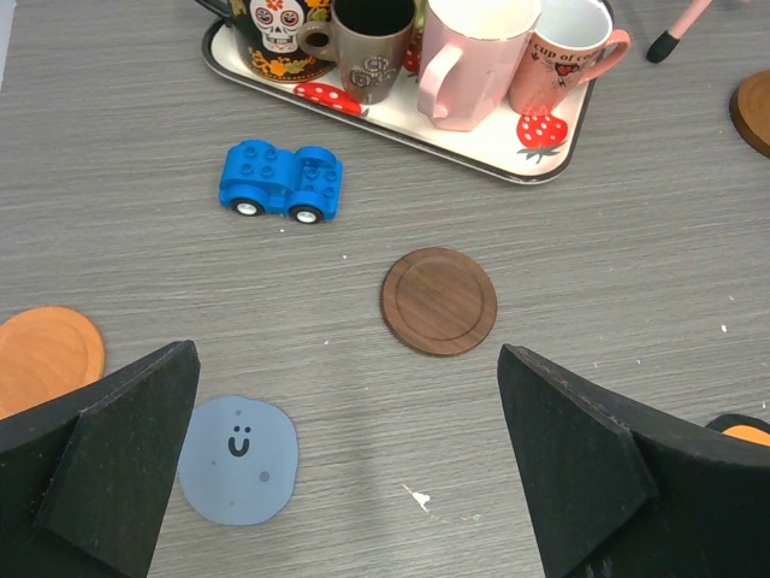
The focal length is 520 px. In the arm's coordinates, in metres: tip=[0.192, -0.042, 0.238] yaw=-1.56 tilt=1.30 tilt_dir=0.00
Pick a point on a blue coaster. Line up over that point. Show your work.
Blue coaster: pixel (241, 448)
Spot straight below the gripper: (336, 455)
Error right in the image ≈ -0.065 m
Error up in the image ≈ 0.004 m
Image right, in the arm's axes = (cos(yaw), sin(yaw)) = (cos(-1.56), sin(-1.56)) = (0.011, -1.000)
Image up, in the arm's axes = (-sin(yaw), cos(yaw)) = (1.000, 0.011)
Move = error right × image right + error up × image up = -0.065 × (0.011, -1.000) + 0.004 × (1.000, 0.011) = (0.003, 0.065) m
Target = tip + move = (0.192, -0.042) + (0.003, 0.065) = (0.195, 0.023) m
Length of the move = √(0.003² + 0.065²) = 0.065 m
Already lined up (within 0.02 m)? 0.065 ≥ 0.02, so no
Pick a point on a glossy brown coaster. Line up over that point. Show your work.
Glossy brown coaster: pixel (439, 300)
Spot straight below the gripper: (336, 455)
Error right in the image ≈ 0.078 m
Error up in the image ≈ 0.114 m
Image right, in the arm's axes = (cos(yaw), sin(yaw)) = (cos(-1.56), sin(-1.56)) = (0.011, -1.000)
Image up, in the arm's axes = (-sin(yaw), cos(yaw)) = (1.000, 0.011)
Move = error right × image right + error up × image up = 0.078 × (0.011, -1.000) + 0.114 × (1.000, 0.011) = (0.115, -0.077) m
Target = tip + move = (0.192, -0.042) + (0.115, -0.077) = (0.307, -0.119) m
Length of the move = √(0.115² + (-0.077)²) = 0.138 m
Already lined up (within 0.02 m)? 0.138 ≥ 0.02, so no
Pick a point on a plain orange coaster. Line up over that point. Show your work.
Plain orange coaster: pixel (42, 352)
Spot straight below the gripper: (336, 455)
Error right in the image ≈ -0.212 m
Error up in the image ≈ 0.069 m
Image right, in the arm's axes = (cos(yaw), sin(yaw)) = (cos(-1.56), sin(-1.56)) = (0.011, -1.000)
Image up, in the arm's axes = (-sin(yaw), cos(yaw)) = (1.000, 0.011)
Move = error right × image right + error up × image up = -0.212 × (0.011, -1.000) + 0.069 × (1.000, 0.011) = (0.067, 0.213) m
Target = tip + move = (0.192, -0.042) + (0.067, 0.213) = (0.259, 0.171) m
Length of the move = √(0.067² + 0.213²) = 0.223 m
Already lined up (within 0.02 m)? 0.223 ≥ 0.02, so no
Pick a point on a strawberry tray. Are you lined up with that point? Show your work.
Strawberry tray: pixel (496, 149)
Spot straight below the gripper: (336, 455)
Error right in the image ≈ 0.140 m
Error up in the image ≈ 0.260 m
Image right, in the arm's axes = (cos(yaw), sin(yaw)) = (cos(-1.56), sin(-1.56)) = (0.011, -1.000)
Image up, in the arm's axes = (-sin(yaw), cos(yaw)) = (1.000, 0.011)
Move = error right × image right + error up × image up = 0.140 × (0.011, -1.000) + 0.260 × (1.000, 0.011) = (0.262, -0.137) m
Target = tip + move = (0.192, -0.042) + (0.262, -0.137) = (0.454, -0.179) m
Length of the move = √(0.262² + (-0.137)²) = 0.296 m
Lined up (within 0.02 m)? 0.296 ≥ 0.02, so no
